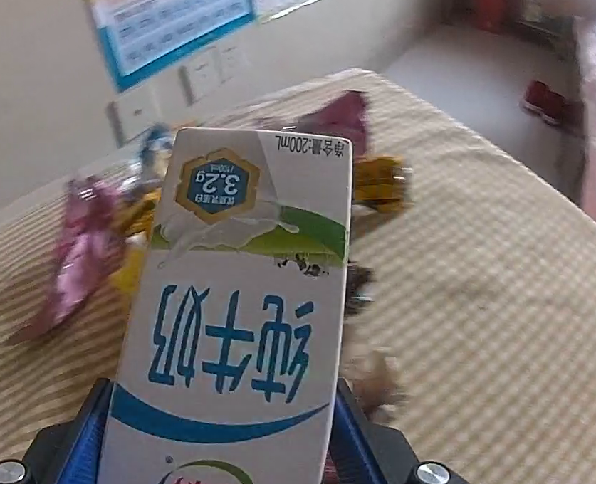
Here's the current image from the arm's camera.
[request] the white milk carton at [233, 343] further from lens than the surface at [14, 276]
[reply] No
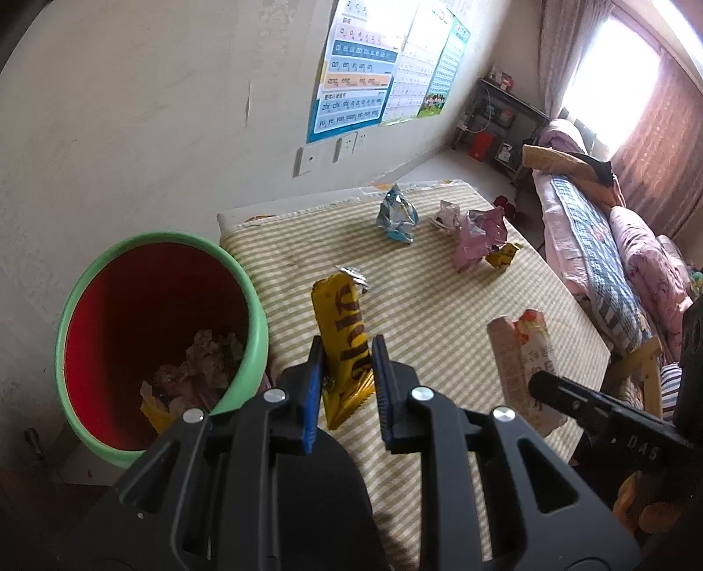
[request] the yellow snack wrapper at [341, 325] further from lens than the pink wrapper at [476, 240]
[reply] No
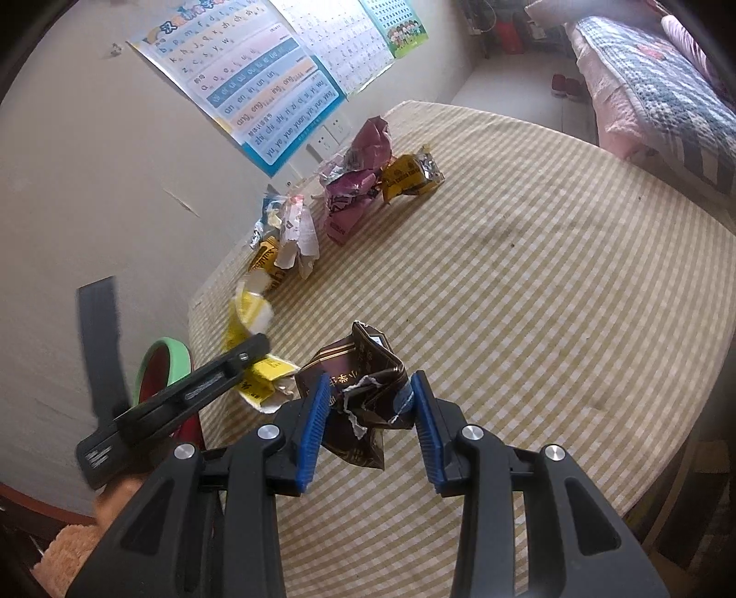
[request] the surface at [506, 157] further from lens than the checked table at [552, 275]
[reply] Yes
